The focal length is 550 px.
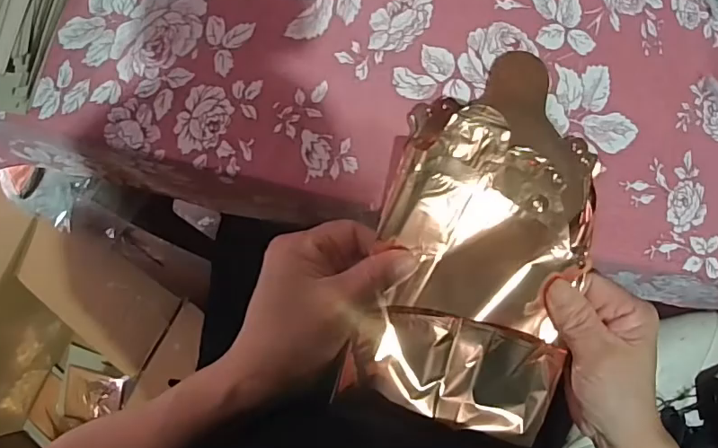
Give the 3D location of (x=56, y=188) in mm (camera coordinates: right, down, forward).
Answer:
(-403, -38, 659)

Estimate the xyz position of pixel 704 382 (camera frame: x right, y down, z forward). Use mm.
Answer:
(457, 225, 612)

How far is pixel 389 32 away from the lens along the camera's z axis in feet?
1.120

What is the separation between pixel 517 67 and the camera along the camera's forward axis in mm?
338

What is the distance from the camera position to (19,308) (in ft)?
2.841

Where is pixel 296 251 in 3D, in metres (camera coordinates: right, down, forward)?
(-0.034, 0.016, 0.304)

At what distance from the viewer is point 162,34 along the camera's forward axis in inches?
13.33

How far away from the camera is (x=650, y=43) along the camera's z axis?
34.2 cm

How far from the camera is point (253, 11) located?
34.1 cm

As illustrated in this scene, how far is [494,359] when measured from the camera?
320 mm

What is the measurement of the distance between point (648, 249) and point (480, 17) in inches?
7.46

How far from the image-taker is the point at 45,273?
2.602 feet

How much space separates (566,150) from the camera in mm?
326
